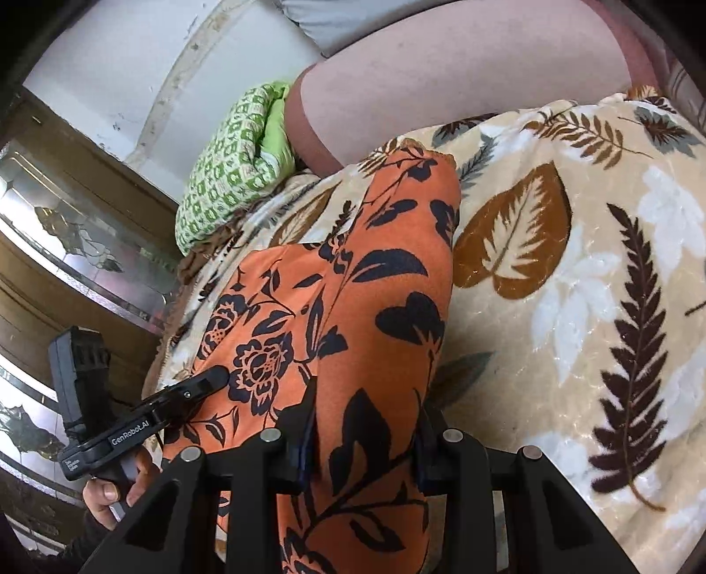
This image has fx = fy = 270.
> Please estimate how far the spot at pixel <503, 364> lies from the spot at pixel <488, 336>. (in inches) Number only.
1.0
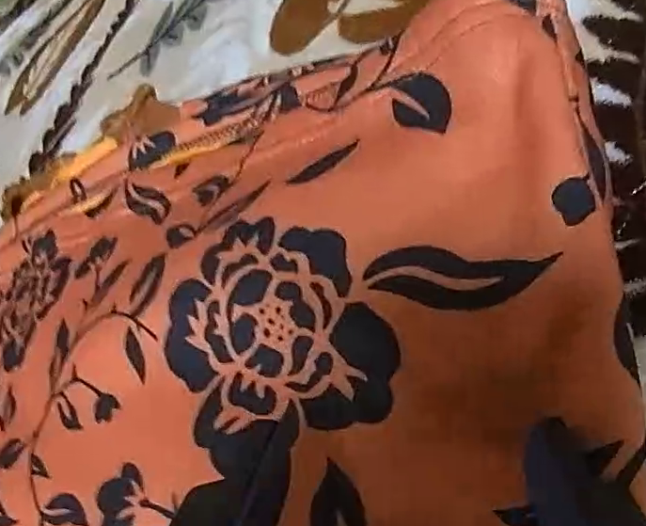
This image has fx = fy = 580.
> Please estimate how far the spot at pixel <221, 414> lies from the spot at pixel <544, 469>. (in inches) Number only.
3.6
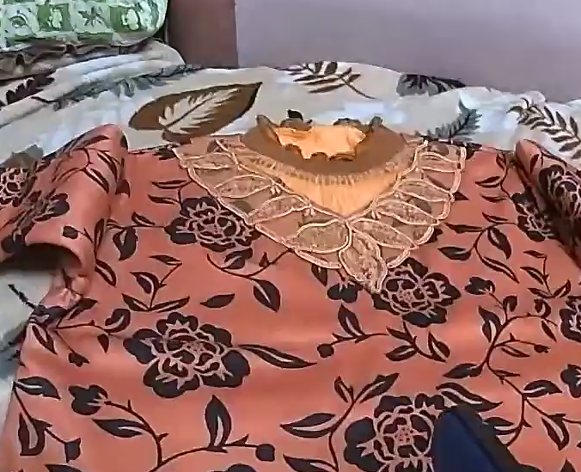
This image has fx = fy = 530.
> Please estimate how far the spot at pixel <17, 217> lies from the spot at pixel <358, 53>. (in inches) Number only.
20.4
